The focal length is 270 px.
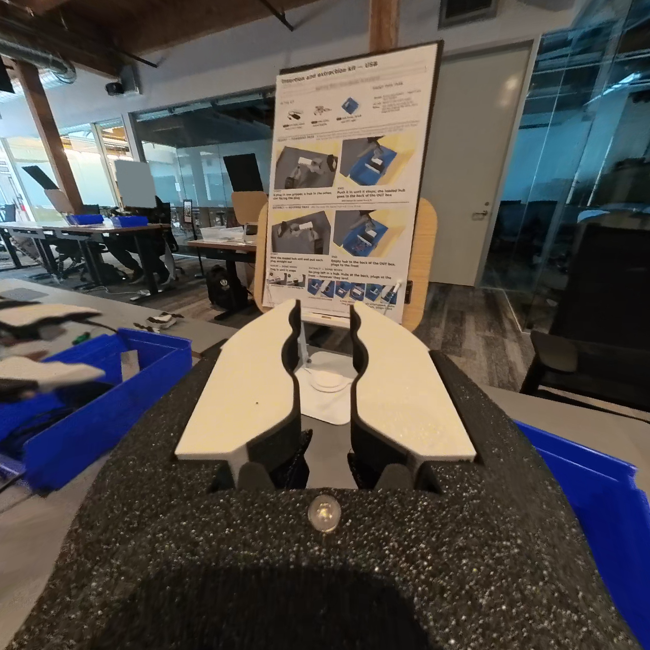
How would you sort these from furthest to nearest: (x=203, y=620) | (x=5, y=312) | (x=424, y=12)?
(x=424, y=12)
(x=5, y=312)
(x=203, y=620)

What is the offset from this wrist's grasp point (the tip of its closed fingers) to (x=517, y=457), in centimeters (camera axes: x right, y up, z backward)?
(4.3, -4.0, 8.1)

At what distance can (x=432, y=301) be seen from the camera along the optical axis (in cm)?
310.2

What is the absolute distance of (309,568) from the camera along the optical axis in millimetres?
42

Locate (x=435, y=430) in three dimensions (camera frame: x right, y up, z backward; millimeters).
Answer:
(27, -26, -67)

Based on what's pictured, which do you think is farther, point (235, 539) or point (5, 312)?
point (5, 312)

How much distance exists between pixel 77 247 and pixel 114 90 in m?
2.857

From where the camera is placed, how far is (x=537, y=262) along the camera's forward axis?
10.632 feet

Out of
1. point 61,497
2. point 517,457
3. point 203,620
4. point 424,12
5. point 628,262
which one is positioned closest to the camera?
point 203,620

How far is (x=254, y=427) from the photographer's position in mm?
67

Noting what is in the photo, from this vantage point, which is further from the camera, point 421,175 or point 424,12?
point 424,12

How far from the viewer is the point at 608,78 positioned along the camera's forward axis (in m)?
2.546

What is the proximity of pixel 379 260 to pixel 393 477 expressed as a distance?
17.61 inches

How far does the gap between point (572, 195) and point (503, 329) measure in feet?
6.065

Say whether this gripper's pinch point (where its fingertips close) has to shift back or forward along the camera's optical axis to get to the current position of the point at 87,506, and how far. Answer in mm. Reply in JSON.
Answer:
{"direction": "back", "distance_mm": 90}

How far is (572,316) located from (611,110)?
3362 millimetres

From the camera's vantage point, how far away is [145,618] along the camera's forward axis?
38 millimetres

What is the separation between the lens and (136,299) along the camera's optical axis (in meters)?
3.195

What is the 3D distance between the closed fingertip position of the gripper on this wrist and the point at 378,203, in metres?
0.387

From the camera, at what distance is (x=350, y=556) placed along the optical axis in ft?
0.142

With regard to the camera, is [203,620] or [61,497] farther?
[61,497]

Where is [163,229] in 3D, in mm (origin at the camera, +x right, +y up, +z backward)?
(-1947, 1150, -3278)

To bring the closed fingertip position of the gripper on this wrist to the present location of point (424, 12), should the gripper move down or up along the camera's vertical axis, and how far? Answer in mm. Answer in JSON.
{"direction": "up", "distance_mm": 3125}

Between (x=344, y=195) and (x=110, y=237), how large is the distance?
3.625 metres

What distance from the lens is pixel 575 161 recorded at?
2.802m

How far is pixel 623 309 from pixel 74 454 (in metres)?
1.349

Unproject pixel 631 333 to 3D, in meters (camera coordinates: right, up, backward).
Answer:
(0.922, -0.026, -0.820)
